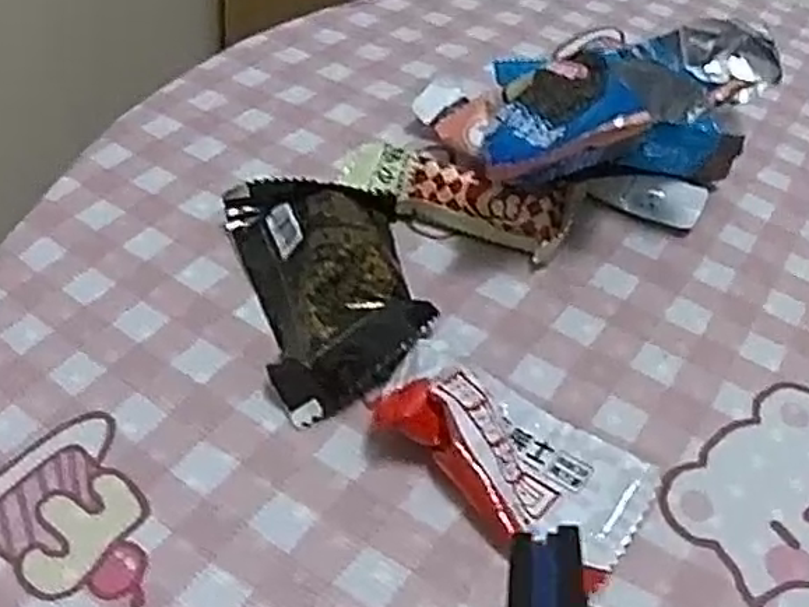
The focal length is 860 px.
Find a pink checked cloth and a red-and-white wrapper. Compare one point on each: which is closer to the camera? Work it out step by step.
Pink checked cloth: at (806, 274), depth ≈ 27.3 cm
Red-and-white wrapper: at (527, 463), depth ≈ 20.0 cm
Depths: 20.0 < 27.3
Closer to the camera: red-and-white wrapper
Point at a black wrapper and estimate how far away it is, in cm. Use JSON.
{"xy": [331, 295], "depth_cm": 21.1}
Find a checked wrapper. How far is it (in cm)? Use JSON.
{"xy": [485, 204], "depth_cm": 25.4}
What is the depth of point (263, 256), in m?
0.235
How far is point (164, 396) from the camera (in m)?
0.199
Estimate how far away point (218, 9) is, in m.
1.066
